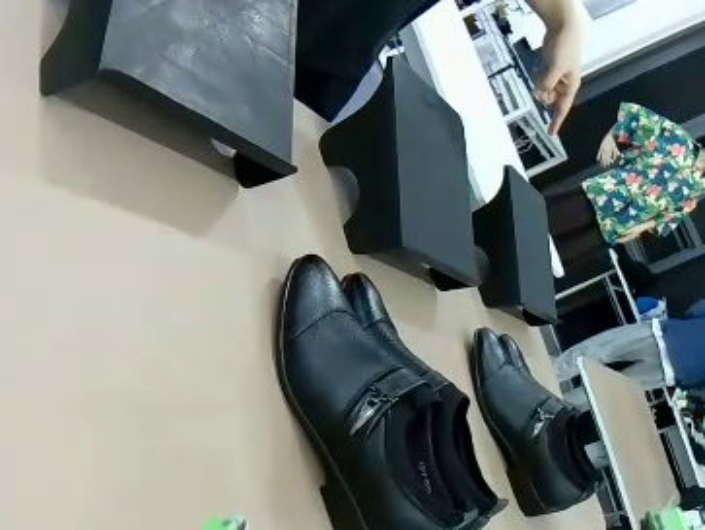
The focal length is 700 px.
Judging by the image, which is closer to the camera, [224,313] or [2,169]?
[2,169]

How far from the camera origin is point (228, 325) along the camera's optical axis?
0.533 meters

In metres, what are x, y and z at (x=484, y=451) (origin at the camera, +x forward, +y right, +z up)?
(0.836, 0.161, -0.230)

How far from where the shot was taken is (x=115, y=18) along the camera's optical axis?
43.8 cm

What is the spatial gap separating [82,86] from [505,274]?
798 mm

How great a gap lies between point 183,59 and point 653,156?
10.257ft

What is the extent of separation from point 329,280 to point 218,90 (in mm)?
192

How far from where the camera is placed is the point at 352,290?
66.2cm

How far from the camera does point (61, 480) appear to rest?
346mm

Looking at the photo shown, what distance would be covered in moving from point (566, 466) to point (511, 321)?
1.184 feet

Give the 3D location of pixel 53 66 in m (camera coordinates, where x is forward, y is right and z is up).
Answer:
(0.455, -0.212, 0.141)

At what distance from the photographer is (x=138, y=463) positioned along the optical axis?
0.399 m

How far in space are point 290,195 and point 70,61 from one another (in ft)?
0.993

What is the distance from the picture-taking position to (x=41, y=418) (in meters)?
0.355

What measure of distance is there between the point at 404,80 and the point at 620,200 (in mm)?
2745

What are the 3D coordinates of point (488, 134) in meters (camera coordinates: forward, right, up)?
(1.859, 0.360, 0.355)

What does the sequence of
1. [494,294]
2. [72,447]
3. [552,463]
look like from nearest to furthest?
[72,447] < [552,463] < [494,294]

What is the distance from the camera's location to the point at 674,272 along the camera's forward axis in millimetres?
4336

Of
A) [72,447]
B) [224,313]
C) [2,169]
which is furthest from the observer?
[224,313]

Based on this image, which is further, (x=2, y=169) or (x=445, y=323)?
(x=445, y=323)

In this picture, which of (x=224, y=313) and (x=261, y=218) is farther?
(x=261, y=218)

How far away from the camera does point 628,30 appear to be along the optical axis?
438.7 centimetres

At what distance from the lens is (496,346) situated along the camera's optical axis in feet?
3.120
